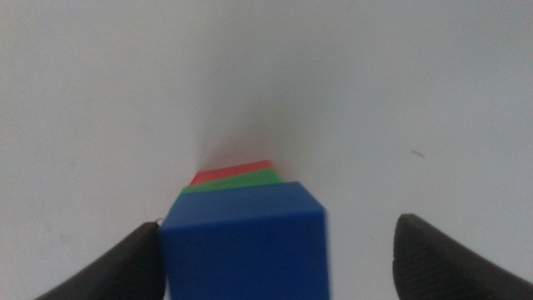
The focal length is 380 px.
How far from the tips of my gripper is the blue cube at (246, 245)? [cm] ~1.1 centimeters
